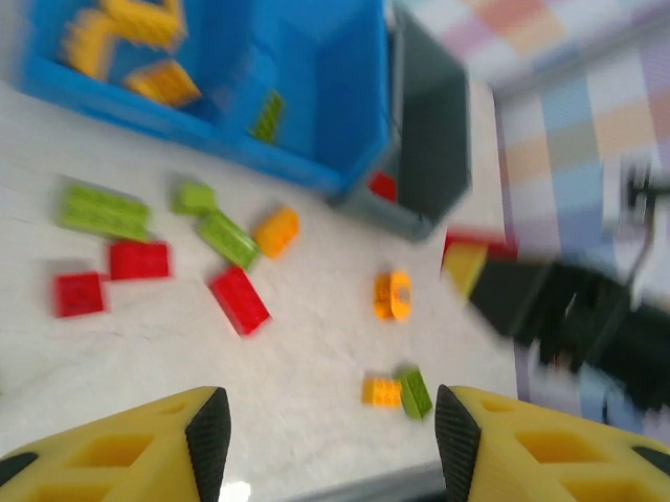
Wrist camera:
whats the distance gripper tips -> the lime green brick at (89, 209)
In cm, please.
29.8

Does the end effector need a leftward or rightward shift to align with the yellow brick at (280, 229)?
left

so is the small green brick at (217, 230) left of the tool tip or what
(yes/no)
Yes

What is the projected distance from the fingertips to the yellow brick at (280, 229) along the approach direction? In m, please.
0.316

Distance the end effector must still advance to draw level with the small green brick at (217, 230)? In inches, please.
11.6

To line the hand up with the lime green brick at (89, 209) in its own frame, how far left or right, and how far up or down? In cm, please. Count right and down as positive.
-18.5, 3.6

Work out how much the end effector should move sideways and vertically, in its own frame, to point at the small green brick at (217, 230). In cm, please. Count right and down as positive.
-10.7, 8.2

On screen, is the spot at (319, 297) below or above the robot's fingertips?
Above

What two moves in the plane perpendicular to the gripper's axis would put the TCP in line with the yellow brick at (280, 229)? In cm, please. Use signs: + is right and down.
-4.9, 8.9

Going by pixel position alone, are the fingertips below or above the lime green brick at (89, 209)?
Below

